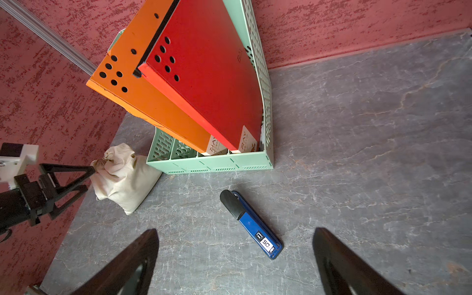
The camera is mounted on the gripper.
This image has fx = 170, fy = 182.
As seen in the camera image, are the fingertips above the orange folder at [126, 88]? no
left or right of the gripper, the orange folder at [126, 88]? left
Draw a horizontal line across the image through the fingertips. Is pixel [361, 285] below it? yes
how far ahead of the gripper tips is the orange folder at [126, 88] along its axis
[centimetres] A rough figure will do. 20 centimetres
